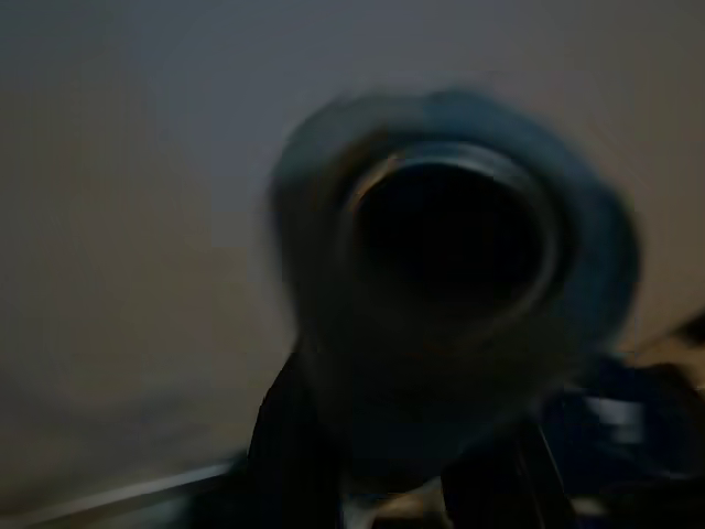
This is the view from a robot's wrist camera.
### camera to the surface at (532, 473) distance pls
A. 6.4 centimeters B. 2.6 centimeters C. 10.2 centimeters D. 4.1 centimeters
A

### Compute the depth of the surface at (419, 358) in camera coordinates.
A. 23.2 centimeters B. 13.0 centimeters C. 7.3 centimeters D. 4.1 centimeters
C

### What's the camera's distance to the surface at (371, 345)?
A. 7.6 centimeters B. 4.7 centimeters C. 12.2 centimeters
A

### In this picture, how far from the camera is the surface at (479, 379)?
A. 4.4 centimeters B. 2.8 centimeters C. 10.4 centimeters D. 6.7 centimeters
D

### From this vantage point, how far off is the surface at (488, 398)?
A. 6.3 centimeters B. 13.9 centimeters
A

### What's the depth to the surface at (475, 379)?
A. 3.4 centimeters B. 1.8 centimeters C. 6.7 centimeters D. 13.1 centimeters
C

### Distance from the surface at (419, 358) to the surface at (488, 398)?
1.3 centimeters

